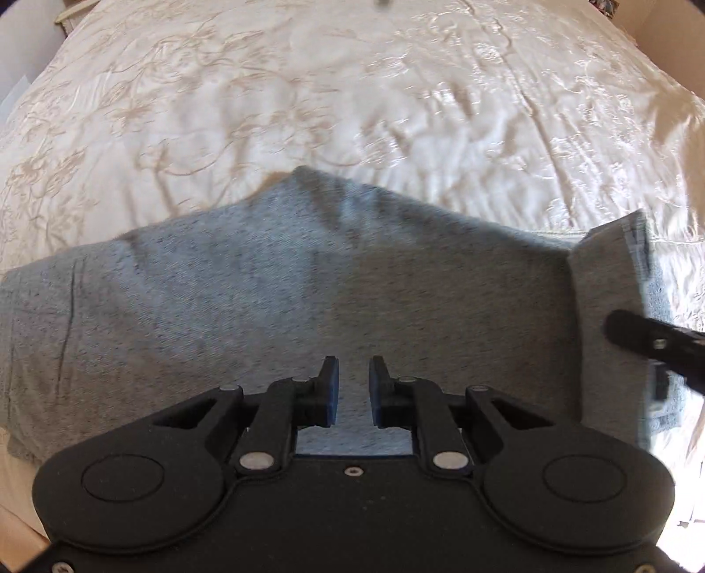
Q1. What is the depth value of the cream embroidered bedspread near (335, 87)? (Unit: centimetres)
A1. 28.9

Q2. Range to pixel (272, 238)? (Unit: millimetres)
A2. 219

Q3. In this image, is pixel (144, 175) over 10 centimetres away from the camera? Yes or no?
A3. Yes.

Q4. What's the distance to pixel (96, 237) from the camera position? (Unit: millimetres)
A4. 211

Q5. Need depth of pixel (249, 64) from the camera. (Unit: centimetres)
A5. 29.6

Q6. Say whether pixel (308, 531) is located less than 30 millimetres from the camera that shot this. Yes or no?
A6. No.

